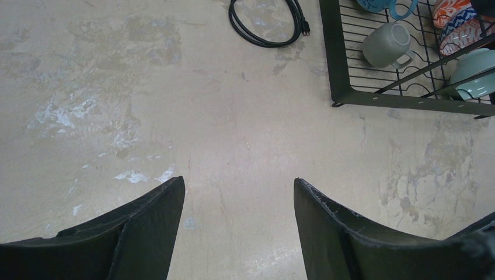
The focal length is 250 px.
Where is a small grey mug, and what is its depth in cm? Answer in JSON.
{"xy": [387, 43], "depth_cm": 41.8}
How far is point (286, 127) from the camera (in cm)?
40.5
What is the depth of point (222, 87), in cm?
38.6
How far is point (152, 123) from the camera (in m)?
0.34
